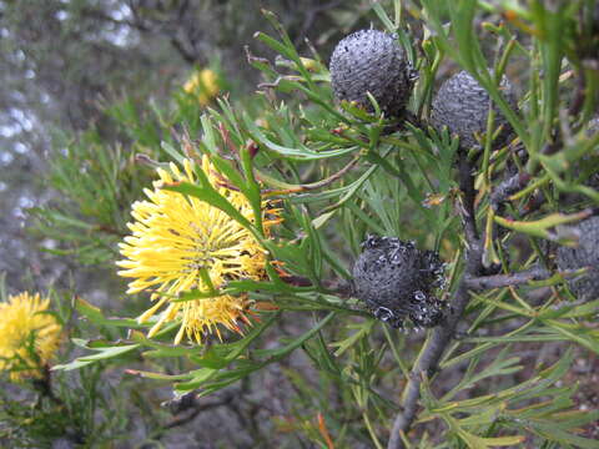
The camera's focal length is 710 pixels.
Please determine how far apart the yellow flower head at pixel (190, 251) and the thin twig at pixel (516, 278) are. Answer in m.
0.071 metres
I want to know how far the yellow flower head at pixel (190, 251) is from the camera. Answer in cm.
15.7 centimetres
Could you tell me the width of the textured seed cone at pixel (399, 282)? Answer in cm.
1.9 centimetres
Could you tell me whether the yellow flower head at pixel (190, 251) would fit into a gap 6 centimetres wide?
yep
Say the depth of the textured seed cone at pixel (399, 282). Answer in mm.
162 millimetres
